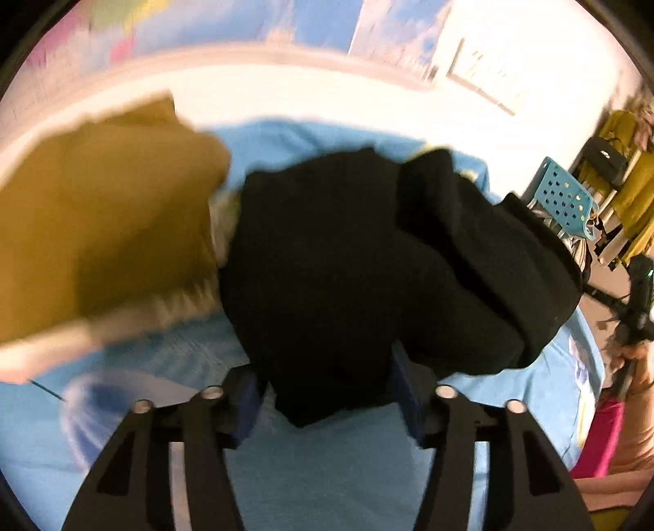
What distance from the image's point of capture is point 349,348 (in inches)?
4.65

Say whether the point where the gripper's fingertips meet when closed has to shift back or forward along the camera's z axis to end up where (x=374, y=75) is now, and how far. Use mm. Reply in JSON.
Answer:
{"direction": "forward", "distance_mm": 158}

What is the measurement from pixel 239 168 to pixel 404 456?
346 mm

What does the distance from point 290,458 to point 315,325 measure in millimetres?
83

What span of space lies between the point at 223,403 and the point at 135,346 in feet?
0.374

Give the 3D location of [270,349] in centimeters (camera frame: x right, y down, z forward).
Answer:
(-2.9, 3.6, 12.4)

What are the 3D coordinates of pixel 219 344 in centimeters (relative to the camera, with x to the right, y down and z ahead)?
(-7.0, 4.1, 14.8)

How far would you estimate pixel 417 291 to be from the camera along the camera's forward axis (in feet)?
0.424

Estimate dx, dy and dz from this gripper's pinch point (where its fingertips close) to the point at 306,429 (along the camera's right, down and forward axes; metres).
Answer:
(-0.012, 0.054, 0.000)

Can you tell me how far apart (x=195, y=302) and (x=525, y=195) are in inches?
39.44

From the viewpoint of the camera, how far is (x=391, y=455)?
0.129 metres

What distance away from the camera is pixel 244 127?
0.264 meters

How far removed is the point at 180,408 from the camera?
66 millimetres

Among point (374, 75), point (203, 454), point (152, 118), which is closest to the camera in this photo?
point (203, 454)

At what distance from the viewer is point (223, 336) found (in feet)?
0.500

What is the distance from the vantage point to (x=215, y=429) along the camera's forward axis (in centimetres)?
5.8

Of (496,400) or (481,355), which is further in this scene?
(496,400)

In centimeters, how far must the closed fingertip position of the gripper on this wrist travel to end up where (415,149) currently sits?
37.9

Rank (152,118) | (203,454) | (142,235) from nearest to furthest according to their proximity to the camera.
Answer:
(203,454)
(142,235)
(152,118)

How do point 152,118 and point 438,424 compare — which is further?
point 152,118

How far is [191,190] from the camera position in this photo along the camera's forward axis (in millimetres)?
121

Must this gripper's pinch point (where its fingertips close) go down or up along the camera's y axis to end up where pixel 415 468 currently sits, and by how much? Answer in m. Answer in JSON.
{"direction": "down", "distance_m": 0.093}

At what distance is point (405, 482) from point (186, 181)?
231 millimetres

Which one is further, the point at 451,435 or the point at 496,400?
the point at 496,400

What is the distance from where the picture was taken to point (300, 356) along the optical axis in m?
0.121

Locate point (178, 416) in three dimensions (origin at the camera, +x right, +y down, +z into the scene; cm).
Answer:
(-4.9, 4.4, 6.3)

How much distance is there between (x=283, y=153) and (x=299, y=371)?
288mm
